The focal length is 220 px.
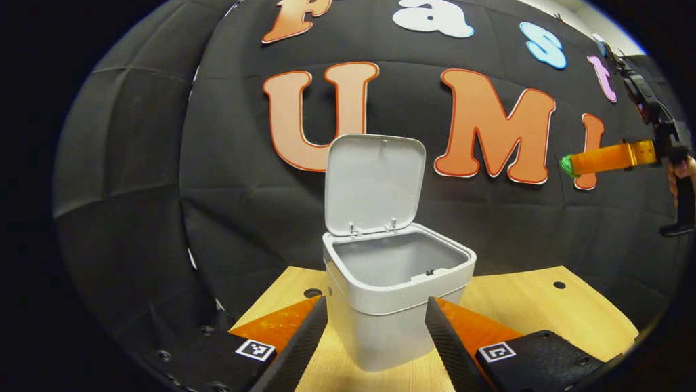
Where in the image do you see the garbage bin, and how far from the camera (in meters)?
(395, 303), 0.254 meters

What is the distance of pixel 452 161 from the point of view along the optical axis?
52.6 cm

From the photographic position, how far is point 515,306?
1.466 ft

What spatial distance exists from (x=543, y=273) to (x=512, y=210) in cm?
44.0

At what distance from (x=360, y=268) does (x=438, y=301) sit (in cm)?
38.8

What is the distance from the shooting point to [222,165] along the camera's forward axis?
0.632m

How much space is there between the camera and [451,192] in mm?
561

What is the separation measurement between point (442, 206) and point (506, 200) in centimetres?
21.7

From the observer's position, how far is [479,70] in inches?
16.84

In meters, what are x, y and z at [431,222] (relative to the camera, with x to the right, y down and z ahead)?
(0.247, 0.090, 0.606)

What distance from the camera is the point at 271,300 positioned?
0.617 metres

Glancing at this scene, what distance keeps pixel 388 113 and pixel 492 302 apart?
0.723 metres

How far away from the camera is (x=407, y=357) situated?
1.081ft

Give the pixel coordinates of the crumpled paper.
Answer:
[566,165]

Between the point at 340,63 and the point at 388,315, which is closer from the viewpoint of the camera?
the point at 388,315

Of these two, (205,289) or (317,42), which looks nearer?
(317,42)

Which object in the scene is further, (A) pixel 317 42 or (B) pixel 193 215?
(B) pixel 193 215

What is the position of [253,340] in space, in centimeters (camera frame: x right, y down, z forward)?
(-4.7, 7.4, 7.2)

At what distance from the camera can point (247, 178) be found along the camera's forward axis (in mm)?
662
